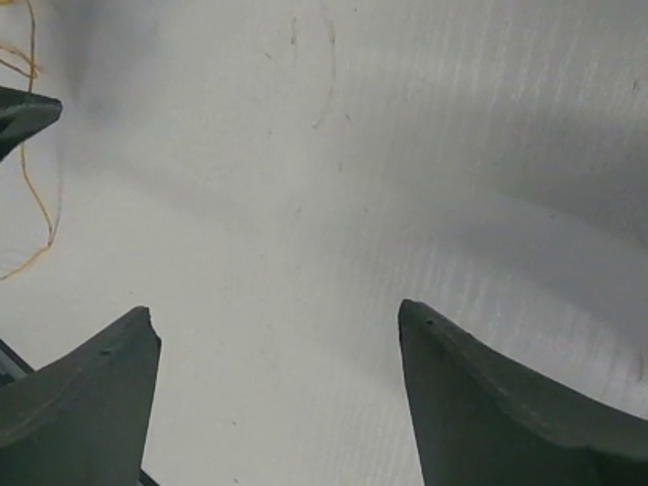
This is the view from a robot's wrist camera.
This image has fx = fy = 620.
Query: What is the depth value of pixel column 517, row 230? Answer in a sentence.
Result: Seen from the camera, pixel column 517, row 230 lies at a depth of 176 mm.
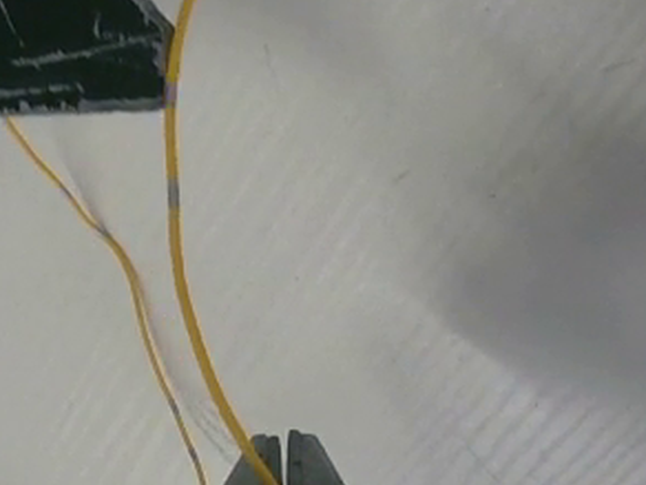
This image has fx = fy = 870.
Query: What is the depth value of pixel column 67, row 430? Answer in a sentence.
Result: Seen from the camera, pixel column 67, row 430 lies at a depth of 240 mm.
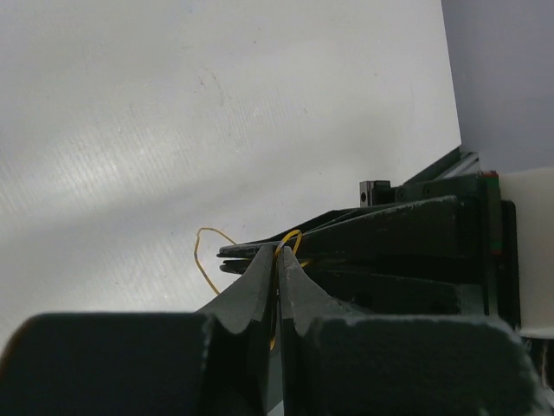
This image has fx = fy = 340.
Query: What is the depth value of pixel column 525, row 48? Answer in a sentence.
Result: Seen from the camera, pixel column 525, row 48 lies at a depth of 583 mm.
